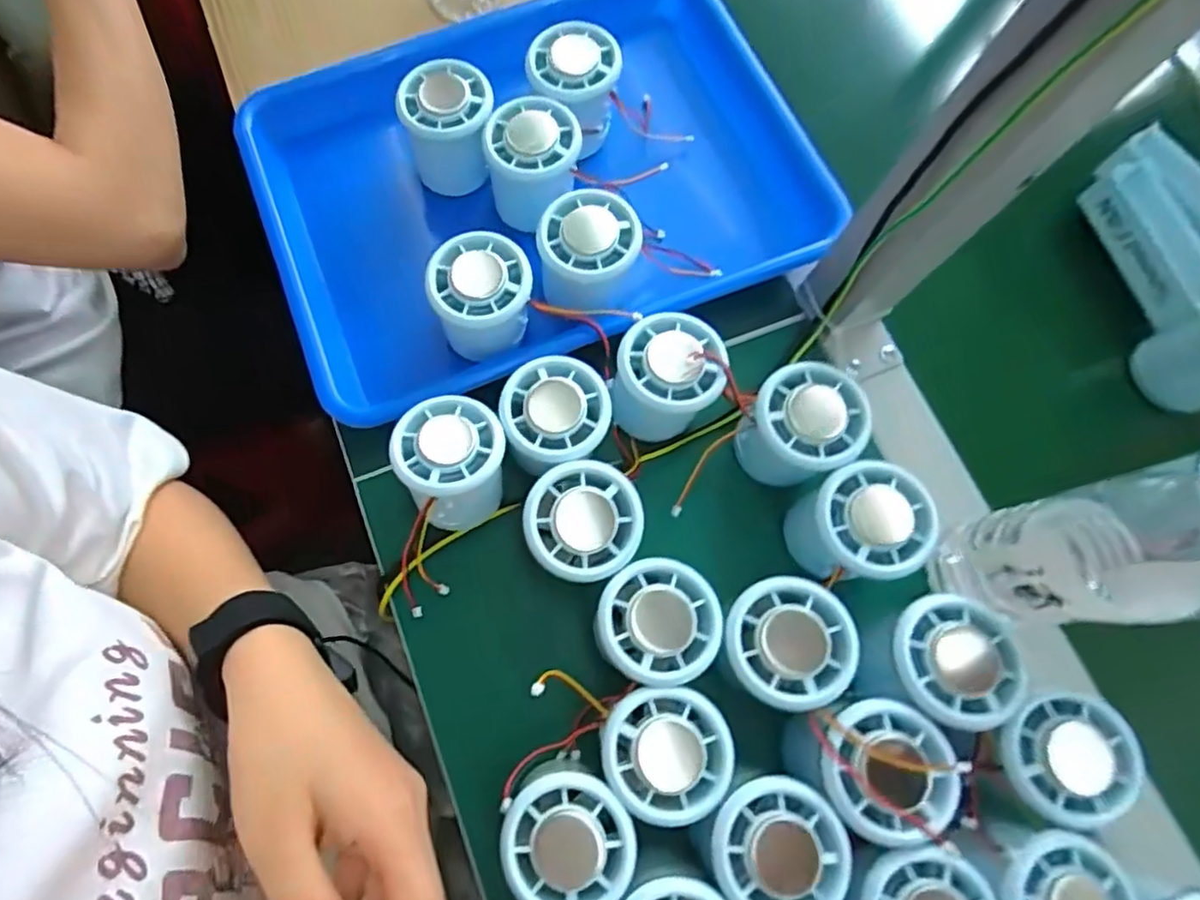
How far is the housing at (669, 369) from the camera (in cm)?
35.2
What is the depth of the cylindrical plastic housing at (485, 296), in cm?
36.1
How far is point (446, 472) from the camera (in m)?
0.310
